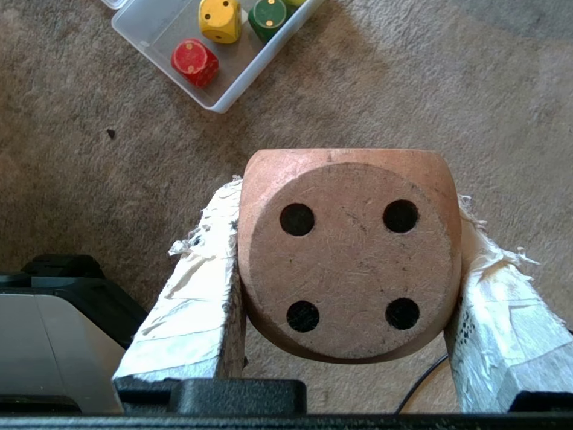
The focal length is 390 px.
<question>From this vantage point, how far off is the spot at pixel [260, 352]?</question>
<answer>57.9 centimetres.</answer>
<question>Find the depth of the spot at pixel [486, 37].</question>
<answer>55.9 centimetres.</answer>
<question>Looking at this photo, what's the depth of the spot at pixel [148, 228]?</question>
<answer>58.5 centimetres.</answer>
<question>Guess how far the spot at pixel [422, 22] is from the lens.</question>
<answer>56.2 centimetres.</answer>
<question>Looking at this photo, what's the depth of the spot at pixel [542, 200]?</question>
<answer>56.2 centimetres.</answer>
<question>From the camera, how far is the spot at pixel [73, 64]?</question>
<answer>58.6 centimetres.</answer>
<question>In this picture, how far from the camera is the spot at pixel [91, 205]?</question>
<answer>58.9 centimetres.</answer>
